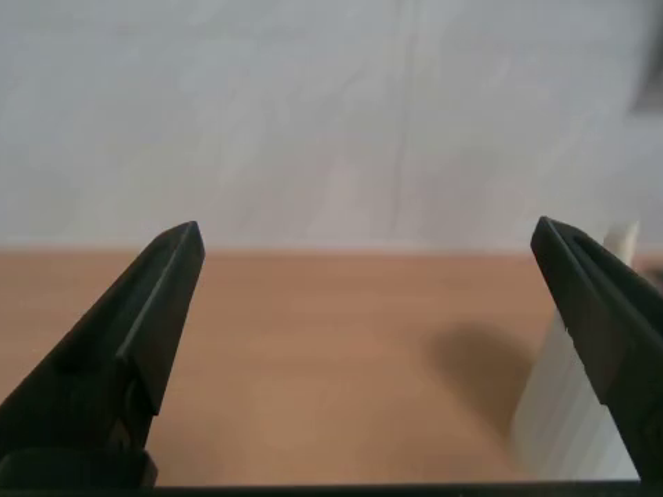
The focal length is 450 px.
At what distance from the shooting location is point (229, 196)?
0.892 meters

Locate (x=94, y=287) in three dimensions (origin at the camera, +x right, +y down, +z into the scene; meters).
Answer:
(-0.377, 0.063, 0.708)

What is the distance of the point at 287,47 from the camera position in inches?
29.85

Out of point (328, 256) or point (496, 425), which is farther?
point (328, 256)

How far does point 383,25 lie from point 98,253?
641mm

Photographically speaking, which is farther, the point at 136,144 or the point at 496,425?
the point at 136,144

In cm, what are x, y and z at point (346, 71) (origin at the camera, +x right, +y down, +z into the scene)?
(2.6, -31.3, 78.4)

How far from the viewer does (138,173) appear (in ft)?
2.795

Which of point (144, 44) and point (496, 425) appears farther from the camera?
point (144, 44)

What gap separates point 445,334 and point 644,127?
630 millimetres

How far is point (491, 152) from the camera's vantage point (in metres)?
0.885

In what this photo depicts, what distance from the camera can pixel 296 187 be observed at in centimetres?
89.2

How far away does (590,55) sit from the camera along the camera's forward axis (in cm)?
80.1

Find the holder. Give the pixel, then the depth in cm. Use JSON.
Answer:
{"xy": [575, 401], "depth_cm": 43.1}

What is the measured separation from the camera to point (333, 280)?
78.2cm

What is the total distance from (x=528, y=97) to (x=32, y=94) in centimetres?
89.0

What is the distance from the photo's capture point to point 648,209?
98.9cm

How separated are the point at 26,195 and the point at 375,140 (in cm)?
68.1
